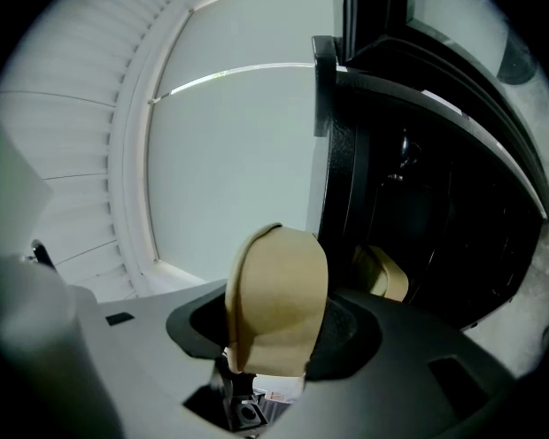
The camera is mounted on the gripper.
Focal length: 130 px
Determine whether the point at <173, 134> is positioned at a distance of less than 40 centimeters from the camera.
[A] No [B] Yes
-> A
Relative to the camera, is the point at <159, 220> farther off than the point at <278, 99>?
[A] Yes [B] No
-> A
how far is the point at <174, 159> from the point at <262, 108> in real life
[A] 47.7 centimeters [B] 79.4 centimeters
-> B
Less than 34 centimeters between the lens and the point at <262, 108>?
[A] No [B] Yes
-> A
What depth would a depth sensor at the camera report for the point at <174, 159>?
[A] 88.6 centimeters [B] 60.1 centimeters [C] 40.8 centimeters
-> A
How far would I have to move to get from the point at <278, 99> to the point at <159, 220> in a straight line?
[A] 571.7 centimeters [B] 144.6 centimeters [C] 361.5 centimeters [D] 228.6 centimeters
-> B
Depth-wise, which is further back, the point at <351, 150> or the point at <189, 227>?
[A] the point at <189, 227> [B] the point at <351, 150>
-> A
